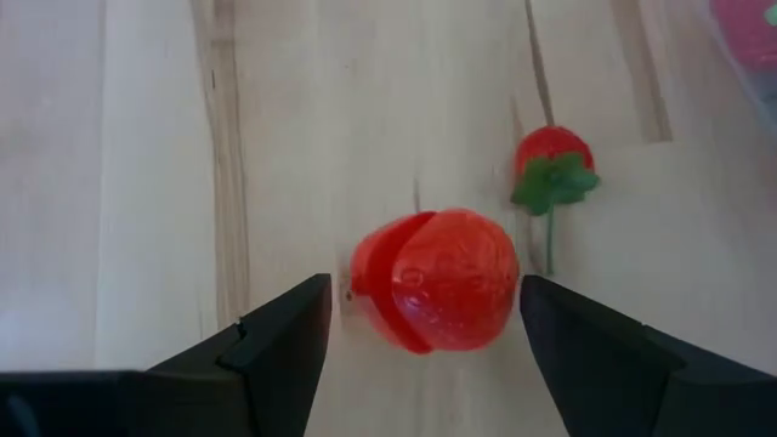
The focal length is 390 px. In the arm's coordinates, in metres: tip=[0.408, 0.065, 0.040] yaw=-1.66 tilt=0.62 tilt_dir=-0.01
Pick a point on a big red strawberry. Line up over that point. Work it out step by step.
Big red strawberry: pixel (438, 298)
Going straight down, the gripper lands at: (428, 291)
Gap right in the picture ≈ 0.002 m
Gap up in the picture ≈ -0.003 m
Picture right, in the arm's axes = (cos(yaw), sin(yaw)) = (cos(-1.66), sin(-1.66)) = (-0.089, -0.996)
Picture up, in the arm's axes = (-sin(yaw), cos(yaw)) = (0.996, -0.089)
Move = gap right · picture right + gap up · picture up = 0.002 · (-0.089, -0.996) + (-0.003) · (0.996, -0.089) = (-0.003, -0.002) m
New position = tip + move = (0.408, 0.065) + (-0.003, -0.002) = (0.405, 0.063) m
Length of the move = √((-0.003)² + (-0.002)²) = 0.004 m
Lined up already (within 0.02 m)? 0.004 < 0.02, so yes
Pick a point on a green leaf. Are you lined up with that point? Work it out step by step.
Green leaf: pixel (553, 158)
Going straight down, the gripper lands at: (428, 291)
Gap right in the picture ≈ 0.042 m
Gap up in the picture ≈ 0.044 m
Picture right, in the arm's axes = (cos(yaw), sin(yaw)) = (cos(-1.66), sin(-1.66)) = (-0.089, -0.996)
Picture up, in the arm's axes = (-sin(yaw), cos(yaw)) = (0.996, -0.089)
Move = gap right · picture right + gap up · picture up = 0.042 · (-0.089, -0.996) + 0.044 · (0.996, -0.089) = (0.040, -0.046) m
New position = tip + move = (0.408, 0.065) + (0.040, -0.046) = (0.448, 0.019) m
Length of the move = √(0.040² + (-0.046)²) = 0.061 m
Lined up (within 0.02 m)? 0.061 ≥ 0.02, so no
